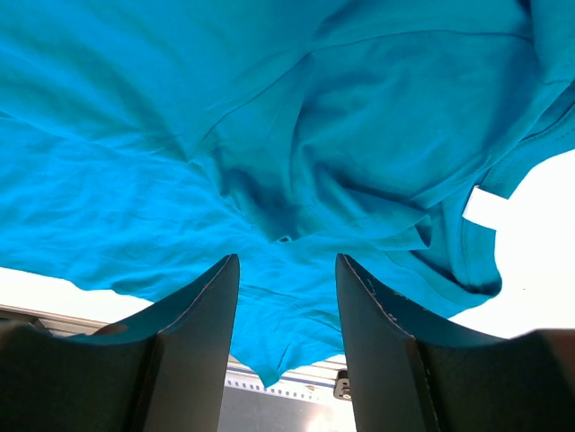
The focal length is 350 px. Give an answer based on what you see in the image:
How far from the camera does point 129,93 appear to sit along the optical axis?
20.5 cm

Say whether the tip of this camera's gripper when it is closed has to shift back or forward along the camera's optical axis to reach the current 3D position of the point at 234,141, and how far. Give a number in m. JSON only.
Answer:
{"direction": "forward", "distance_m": 0.066}

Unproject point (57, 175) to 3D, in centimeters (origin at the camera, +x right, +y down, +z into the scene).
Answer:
(-18.2, -3.5, 27.3)

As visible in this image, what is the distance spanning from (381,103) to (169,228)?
0.643 feet

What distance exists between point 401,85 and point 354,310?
0.121 meters

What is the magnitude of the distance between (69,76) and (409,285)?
281mm

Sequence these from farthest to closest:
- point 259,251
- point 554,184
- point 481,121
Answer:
point 259,251 > point 554,184 > point 481,121

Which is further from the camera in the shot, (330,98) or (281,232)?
(281,232)

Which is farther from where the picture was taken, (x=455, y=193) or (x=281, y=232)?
(x=281, y=232)

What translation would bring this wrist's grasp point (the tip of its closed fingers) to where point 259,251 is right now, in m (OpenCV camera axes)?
(-0.023, 0.008, 0.144)

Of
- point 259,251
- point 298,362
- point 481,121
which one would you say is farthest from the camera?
point 298,362

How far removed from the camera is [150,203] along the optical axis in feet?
0.904

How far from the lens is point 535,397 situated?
3.4 centimetres

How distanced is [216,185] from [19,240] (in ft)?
0.816

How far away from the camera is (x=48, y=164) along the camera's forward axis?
0.266 meters

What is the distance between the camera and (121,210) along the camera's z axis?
287 millimetres

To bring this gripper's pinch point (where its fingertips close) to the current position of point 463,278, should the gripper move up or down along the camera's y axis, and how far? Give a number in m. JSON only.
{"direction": "down", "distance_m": 0.026}

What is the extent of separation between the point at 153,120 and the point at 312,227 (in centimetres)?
12.7

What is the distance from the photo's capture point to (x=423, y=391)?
0.055m

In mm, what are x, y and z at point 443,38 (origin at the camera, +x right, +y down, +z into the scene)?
(69, -82, 155)

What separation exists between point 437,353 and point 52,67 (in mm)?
244

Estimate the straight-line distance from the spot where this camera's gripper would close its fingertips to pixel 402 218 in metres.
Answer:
0.099

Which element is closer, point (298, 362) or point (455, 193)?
point (455, 193)

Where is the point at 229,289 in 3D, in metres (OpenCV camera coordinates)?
(-0.022, 0.025, 0.128)

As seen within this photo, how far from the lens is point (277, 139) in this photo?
0.207 metres

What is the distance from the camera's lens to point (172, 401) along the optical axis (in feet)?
0.222

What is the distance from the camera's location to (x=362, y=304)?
9.5cm
